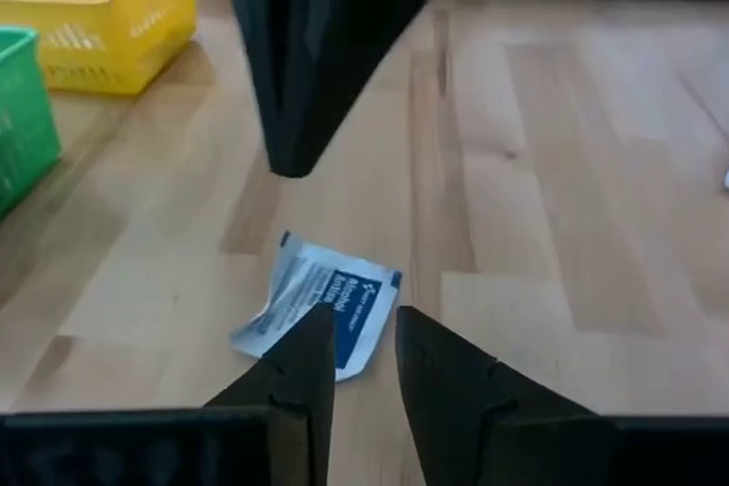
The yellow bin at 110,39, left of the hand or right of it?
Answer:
left
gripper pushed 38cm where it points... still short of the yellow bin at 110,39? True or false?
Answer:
false
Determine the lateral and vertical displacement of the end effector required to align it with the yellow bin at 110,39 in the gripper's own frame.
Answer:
left: 12.5cm, up: 8.0cm
